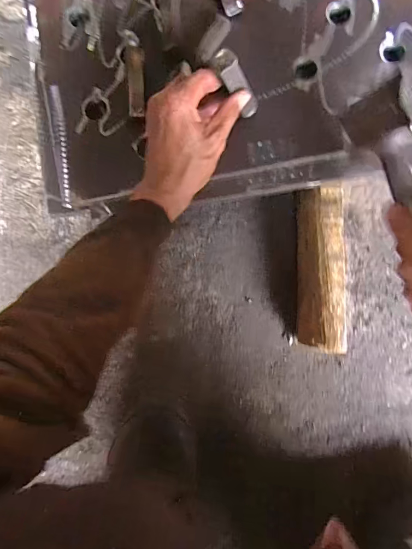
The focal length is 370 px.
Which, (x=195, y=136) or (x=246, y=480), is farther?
(x=246, y=480)

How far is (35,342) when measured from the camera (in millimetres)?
254

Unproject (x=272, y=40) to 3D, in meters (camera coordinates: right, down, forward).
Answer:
(0.075, -0.263, 0.420)

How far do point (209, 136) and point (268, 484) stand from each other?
16.99 inches

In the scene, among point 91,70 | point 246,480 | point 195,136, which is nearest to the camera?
point 195,136

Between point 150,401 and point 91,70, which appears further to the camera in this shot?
point 150,401

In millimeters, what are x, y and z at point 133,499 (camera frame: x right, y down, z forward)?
(-92, 284, 473)

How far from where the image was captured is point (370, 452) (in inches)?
19.21

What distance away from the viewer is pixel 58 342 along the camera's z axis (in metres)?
0.26

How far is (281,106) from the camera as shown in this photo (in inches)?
16.23

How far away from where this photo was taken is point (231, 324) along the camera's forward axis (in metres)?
0.51

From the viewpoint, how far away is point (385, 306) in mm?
510

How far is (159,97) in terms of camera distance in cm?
33.0

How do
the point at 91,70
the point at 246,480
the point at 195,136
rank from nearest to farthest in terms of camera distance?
1. the point at 195,136
2. the point at 91,70
3. the point at 246,480

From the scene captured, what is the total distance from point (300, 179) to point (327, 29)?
6.66 inches

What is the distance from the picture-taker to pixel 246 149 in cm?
41.3

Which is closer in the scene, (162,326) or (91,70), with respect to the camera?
(91,70)

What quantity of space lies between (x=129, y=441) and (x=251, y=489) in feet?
0.55

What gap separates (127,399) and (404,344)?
1.249 feet

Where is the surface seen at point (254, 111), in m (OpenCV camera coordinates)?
(0.052, -0.177, 0.407)

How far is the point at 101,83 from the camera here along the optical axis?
0.42m

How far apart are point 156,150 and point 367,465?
1.506 feet

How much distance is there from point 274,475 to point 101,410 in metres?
0.24
